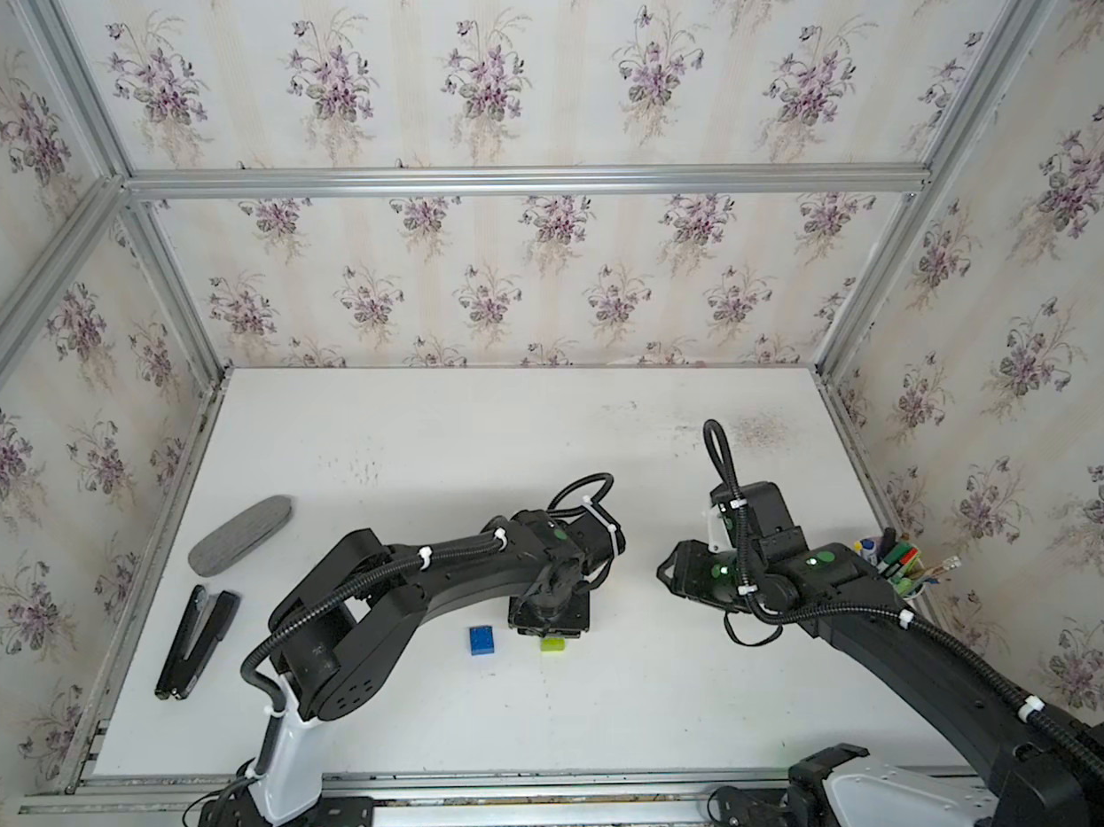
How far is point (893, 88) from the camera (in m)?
0.892
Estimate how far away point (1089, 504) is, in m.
0.748
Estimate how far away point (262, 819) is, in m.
0.613
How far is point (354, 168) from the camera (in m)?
0.966
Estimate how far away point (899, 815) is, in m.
0.562
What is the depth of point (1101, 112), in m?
0.730
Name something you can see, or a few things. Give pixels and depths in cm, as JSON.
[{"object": "dark blue square lego brick", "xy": [481, 635], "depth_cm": 87.7}, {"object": "grey fabric pencil case", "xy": [234, 534], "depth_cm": 95.2}, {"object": "black stapler", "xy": [210, 612], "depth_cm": 88.7}]
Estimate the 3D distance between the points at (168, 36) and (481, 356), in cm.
66.7
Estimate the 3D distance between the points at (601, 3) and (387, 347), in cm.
65.4
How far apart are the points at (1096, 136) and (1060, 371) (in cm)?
26.8
